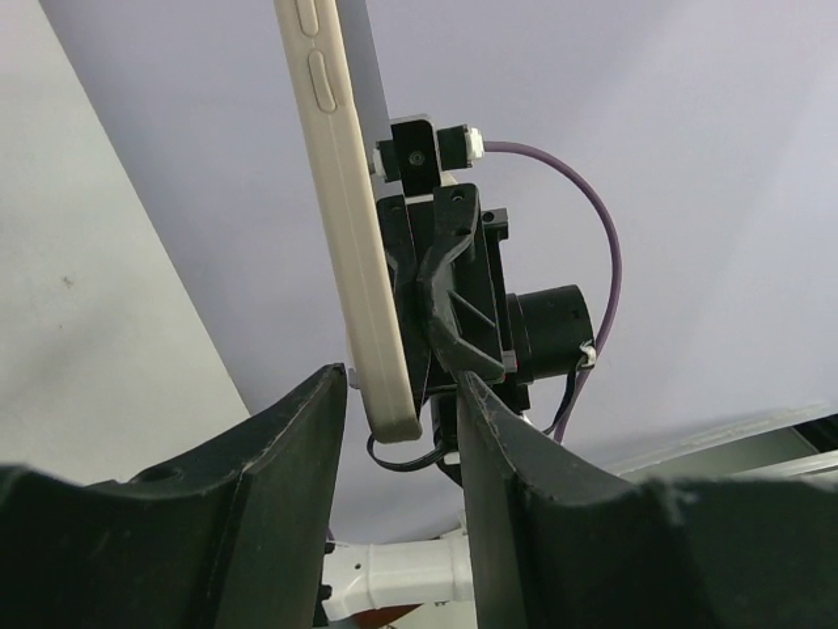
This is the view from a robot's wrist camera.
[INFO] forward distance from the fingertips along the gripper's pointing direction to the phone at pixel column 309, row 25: 2 centimeters
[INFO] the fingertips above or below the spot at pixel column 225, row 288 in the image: below
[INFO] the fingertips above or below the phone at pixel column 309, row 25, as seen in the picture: below
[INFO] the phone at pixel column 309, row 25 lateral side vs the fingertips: left
